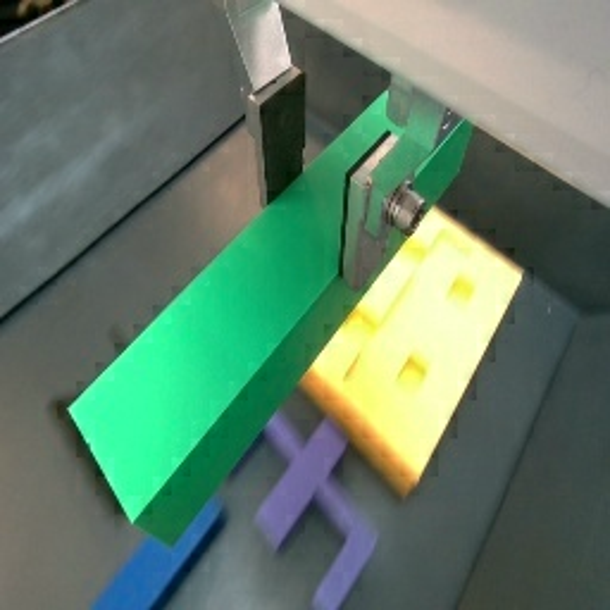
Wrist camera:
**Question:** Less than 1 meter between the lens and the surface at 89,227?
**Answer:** yes

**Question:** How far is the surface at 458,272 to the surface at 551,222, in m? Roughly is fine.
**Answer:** distance from the surface at 458,272 to the surface at 551,222 is roughly 0.12 meters

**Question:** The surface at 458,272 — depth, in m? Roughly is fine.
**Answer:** Seen from the camera, the surface at 458,272 lies at a depth of 0.43 meters.

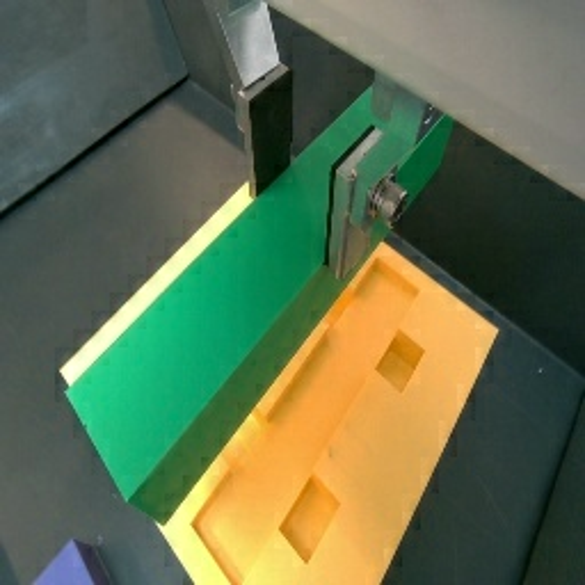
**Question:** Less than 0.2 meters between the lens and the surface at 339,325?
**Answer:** no

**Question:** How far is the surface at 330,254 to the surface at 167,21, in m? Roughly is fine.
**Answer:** distance from the surface at 330,254 to the surface at 167,21 is roughly 0.49 meters

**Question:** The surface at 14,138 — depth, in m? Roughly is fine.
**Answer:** Seen from the camera, the surface at 14,138 lies at a depth of 0.40 meters.

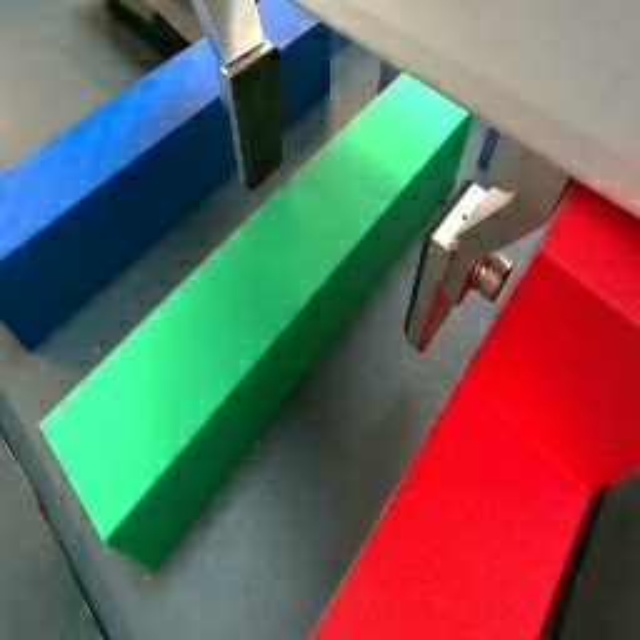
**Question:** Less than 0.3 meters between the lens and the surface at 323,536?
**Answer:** yes

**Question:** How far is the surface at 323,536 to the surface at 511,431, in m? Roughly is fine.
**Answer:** distance from the surface at 323,536 to the surface at 511,431 is roughly 0.08 meters

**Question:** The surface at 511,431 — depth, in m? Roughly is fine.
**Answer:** Seen from the camera, the surface at 511,431 lies at a depth of 0.09 meters.

